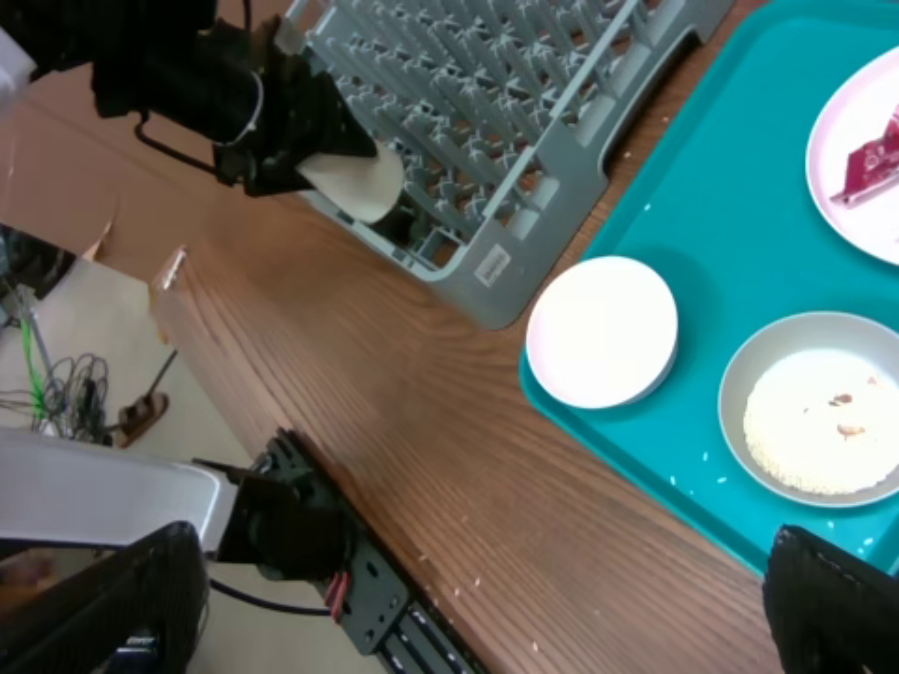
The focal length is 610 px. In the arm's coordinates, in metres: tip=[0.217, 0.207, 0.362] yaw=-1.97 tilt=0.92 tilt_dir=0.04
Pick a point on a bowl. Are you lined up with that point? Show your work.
Bowl: pixel (834, 330)
Spot straight below the gripper: (758, 570)
Gap right in the picture ≈ 0.070 m
Gap up in the picture ≈ 0.147 m
Picture right, in the arm's axes = (cos(yaw), sin(yaw)) = (cos(-1.97), sin(-1.97)) = (-0.389, -0.921)
Picture up, in the arm's axes = (-sin(yaw), cos(yaw)) = (0.921, -0.389)
Move = gap right × picture right + gap up × picture up = 0.070 × (-0.389, -0.921) + 0.147 × (0.921, -0.389) = (0.108, -0.122) m
Target = tip + move = (0.217, 0.207) + (0.108, -0.122) = (0.325, 0.085) m
Distance to move = √(0.108² + (-0.122)²) = 0.163 m
Lined up (within 0.02 m)? 0.163 ≥ 0.02, so no
